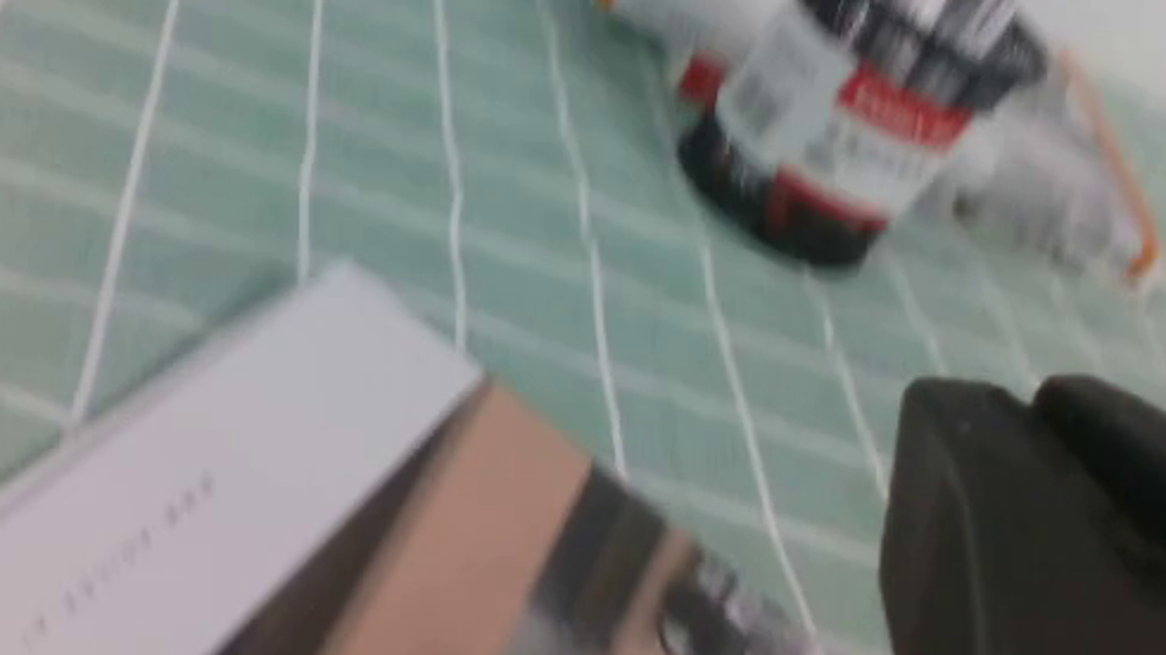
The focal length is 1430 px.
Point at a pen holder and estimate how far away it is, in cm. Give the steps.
Location: (848, 103)
Edges: (766, 244), (918, 26)
Span in pixels = √((918 − 766)² + (244 − 26)²) = 266 px
True span ≈ 9.4 cm
Distance = focal length × true span / span in pixels = 1430 × 9.4 / 266 = 50.5 cm
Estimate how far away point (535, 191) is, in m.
0.478
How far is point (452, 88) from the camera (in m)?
0.505
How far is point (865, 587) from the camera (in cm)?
39.9
